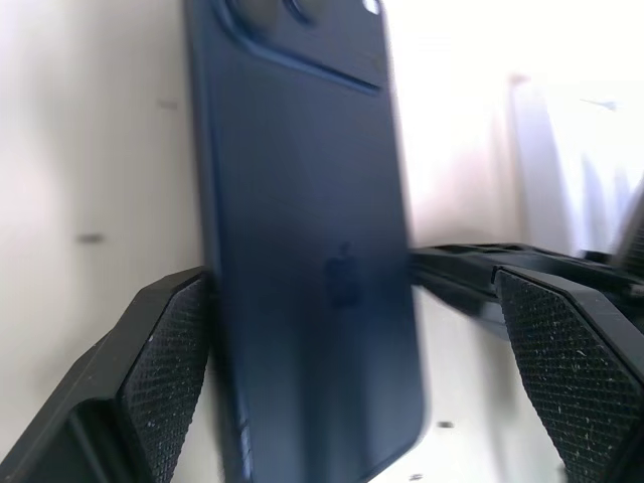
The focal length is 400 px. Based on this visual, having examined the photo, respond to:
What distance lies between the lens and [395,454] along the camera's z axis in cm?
12.5

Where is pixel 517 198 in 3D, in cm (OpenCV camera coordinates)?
(10.5, -2.4, 21.2)

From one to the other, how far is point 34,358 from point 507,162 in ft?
0.702

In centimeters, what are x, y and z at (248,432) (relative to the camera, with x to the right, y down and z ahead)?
(-1.6, 4.1, 8.6)

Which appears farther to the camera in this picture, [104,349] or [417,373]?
[417,373]

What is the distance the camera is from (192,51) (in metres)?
0.084

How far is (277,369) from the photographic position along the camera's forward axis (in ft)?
0.300

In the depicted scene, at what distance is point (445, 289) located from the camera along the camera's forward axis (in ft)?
0.456

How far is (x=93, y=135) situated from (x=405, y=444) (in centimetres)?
12.5

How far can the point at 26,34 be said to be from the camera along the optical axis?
0.081 meters

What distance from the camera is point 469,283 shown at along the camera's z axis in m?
0.132

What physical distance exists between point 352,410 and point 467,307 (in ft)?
0.179

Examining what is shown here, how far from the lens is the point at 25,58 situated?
8.1 centimetres

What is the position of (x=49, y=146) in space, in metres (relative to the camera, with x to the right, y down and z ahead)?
(-0.058, -0.021, 0.083)

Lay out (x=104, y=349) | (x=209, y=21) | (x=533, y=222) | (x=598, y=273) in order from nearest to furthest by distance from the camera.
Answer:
(x=104, y=349) → (x=209, y=21) → (x=598, y=273) → (x=533, y=222)

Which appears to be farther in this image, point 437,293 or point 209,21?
point 437,293

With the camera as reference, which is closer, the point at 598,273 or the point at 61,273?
the point at 61,273

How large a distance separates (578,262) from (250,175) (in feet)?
0.387

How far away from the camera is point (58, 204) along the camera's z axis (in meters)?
0.084

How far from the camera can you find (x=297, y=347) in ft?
0.314

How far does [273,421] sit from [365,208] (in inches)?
2.51

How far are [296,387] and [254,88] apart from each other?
7.1 cm

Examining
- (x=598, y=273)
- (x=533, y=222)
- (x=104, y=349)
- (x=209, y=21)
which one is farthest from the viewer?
(x=533, y=222)
